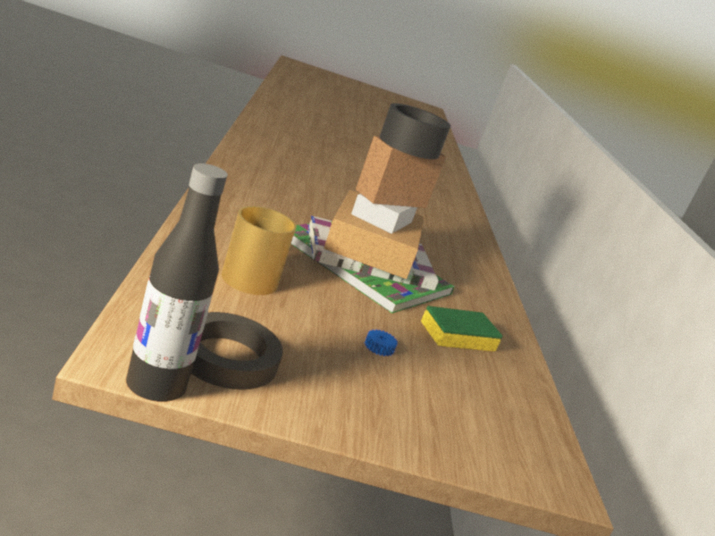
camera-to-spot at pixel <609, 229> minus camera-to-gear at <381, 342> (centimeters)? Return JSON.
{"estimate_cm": 45.4}
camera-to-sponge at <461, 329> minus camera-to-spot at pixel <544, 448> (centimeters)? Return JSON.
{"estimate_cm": 14.7}
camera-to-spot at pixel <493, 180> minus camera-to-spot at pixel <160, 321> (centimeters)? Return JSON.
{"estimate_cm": 160.8}
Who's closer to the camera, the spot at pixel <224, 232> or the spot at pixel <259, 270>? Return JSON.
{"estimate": "spot at pixel <259, 270>"}
